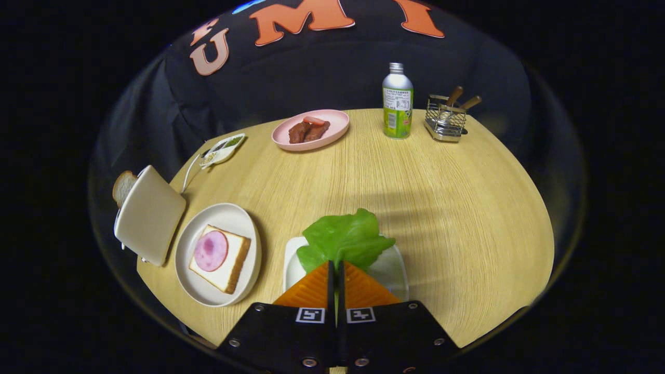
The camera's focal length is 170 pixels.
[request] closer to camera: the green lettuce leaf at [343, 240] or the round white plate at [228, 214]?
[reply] The green lettuce leaf sits closer.
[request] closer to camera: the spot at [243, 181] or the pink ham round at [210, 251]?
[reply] The pink ham round at [210, 251] sits closer.
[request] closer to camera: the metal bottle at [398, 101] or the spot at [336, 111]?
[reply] The metal bottle at [398, 101] sits closer.
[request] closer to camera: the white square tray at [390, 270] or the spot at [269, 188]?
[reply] The white square tray at [390, 270] sits closer.
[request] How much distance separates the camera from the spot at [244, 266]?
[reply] 19.7 cm from the camera.
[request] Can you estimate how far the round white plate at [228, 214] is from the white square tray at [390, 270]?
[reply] That's roughly 26.7 cm.
